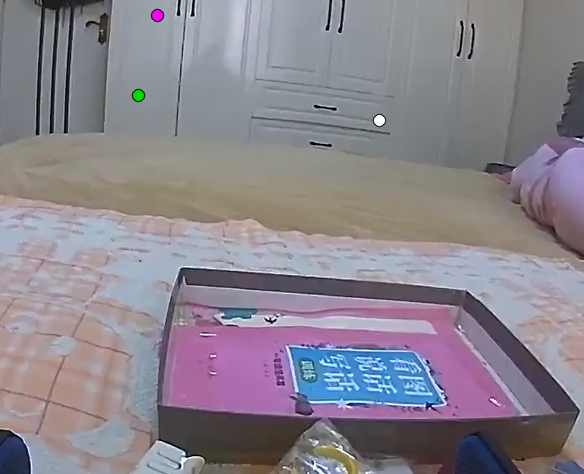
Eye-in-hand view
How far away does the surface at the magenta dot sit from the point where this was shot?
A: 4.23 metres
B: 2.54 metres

B

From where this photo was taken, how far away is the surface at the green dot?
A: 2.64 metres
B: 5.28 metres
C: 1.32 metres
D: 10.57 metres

A

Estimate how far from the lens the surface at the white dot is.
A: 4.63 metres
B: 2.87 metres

B

